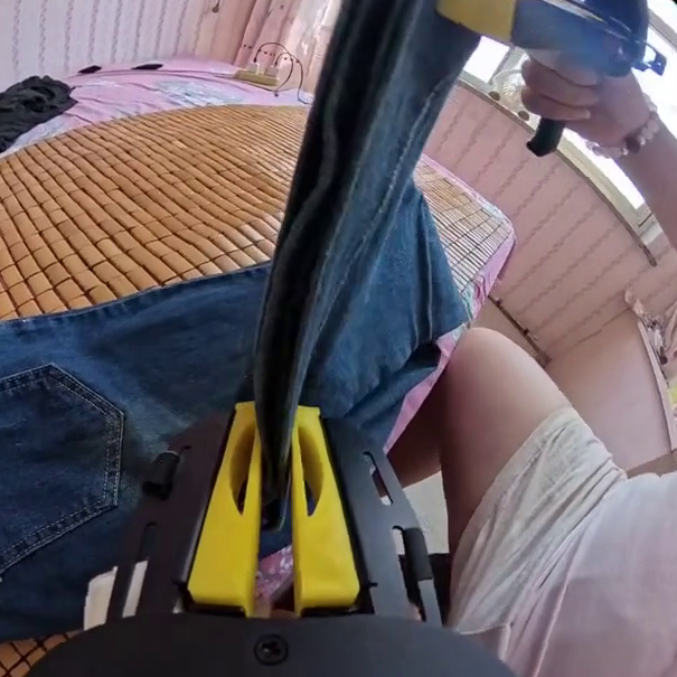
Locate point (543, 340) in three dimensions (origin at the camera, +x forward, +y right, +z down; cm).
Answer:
(186.8, 134.0, -4.1)

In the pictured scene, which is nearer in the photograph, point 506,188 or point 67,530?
point 67,530

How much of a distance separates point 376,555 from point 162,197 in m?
0.545

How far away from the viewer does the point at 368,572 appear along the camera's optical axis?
0.057 m

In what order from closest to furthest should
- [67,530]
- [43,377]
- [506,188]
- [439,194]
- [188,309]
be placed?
[67,530]
[43,377]
[188,309]
[439,194]
[506,188]

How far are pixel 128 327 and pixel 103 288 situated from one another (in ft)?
0.284

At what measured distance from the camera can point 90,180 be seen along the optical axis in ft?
1.315

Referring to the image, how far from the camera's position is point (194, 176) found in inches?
19.67

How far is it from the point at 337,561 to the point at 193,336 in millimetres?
266

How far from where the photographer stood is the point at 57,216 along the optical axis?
0.328m

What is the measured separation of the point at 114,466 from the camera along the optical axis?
0.182 metres

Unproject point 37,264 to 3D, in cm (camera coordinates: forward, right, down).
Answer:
(27.3, -36.1, -11.6)

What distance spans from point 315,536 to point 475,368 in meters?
0.434

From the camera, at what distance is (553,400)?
0.350m

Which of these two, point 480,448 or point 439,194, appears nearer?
point 480,448

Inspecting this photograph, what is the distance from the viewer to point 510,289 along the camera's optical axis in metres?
1.842

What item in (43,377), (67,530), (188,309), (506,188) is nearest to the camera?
(67,530)

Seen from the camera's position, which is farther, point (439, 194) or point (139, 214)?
point (439, 194)

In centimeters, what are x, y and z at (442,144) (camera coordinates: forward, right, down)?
(158.0, 60.1, -108.2)

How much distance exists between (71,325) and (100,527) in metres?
0.189

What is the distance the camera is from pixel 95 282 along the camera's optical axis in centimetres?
29.0

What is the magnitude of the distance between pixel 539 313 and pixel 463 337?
1.656 m

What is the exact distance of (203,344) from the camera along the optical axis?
11.02 inches
